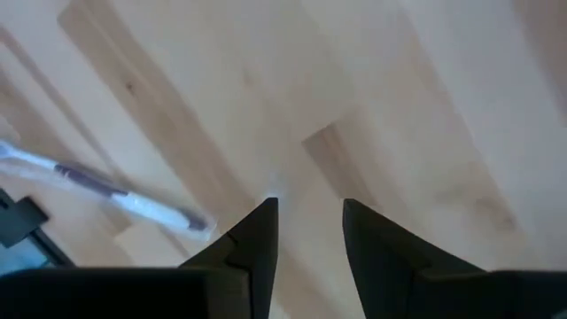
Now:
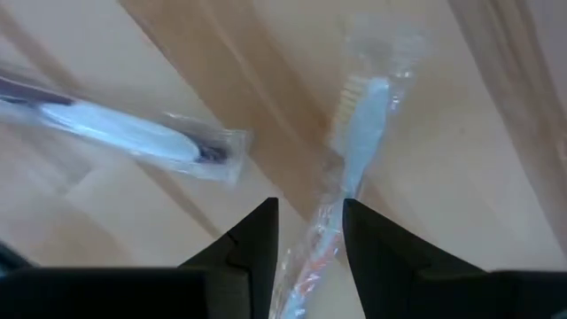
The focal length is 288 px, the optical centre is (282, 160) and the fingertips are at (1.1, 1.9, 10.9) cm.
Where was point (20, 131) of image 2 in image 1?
[99, 205]
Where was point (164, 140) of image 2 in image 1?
[172, 216]
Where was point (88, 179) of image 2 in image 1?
[128, 231]
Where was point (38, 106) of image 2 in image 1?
[111, 195]
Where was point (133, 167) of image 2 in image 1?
[155, 229]
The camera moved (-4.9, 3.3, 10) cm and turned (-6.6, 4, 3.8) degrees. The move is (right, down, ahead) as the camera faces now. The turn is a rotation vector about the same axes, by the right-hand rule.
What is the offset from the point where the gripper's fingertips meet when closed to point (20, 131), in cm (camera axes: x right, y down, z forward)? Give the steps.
In image 1: (99, 205)
Lens distortion: small
Corrected for the turn = (99, 205) rotated by (6.6, -4, -3.8) degrees = (75, 186)
Parallax in x = 75 - 20 = 55 px
Pixels from centre = 75 - 282 = -207 px
Depth = (focal length * move right - pixels from centre * move ahead) / parallax = (288 * (-4.9) - (-207) * 10) / 55 = (-1411.2 - (-2070)) / 55 = 658.8 / 55 = 12.0 cm
Right of the camera = (x - centre x) * depth / focal length = (20 - 282) * 12.0 / 288 = -10.9 cm
Down from the camera = (y - centre y) * depth / focal length = (131 - 160) * 12.0 / 288 = -1.2 cm
Offset = (right, down, depth) - fingertips = (-10.9, -1.2, 12.0) - (1.1, 1.9, 10.9) = (-12.0, -3.1, 1.1) cm
Would the fingertips close on that exact spot? no
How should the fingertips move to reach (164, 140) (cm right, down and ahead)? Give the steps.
In image 1: (172, 216)
Lens distortion: small
Corrected for the turn = (172, 216) rotated by (6.6, -4, -3.8) degrees = (153, 191)
Parallax in y = 191 - 140 = 51 px
Pixels from centre = 191 - 160 = 31 px
Depth = (focal length * move down - pixels from centre * move ahead) / parallax = (288 * 3.3 - 31 * 10) / 51 = (950.4 - 310) / 51 = 640.4 / 51 = 12.6 cm
Right of the camera = (x - centre x) * depth / focal length = (164 - 282) * 12.6 / 288 = -5.2 cm
Down from the camera = (y - centre y) * depth / focal length = (140 - 160) * 12.6 / 288 = -0.9 cm
Offset = (right, down, depth) - fingertips = (-5.2, -0.9, 12.6) - (1.1, 1.9, 10.9) = (-6.3, -2.8, 1.7) cm
Would the fingertips close on that exact spot? no
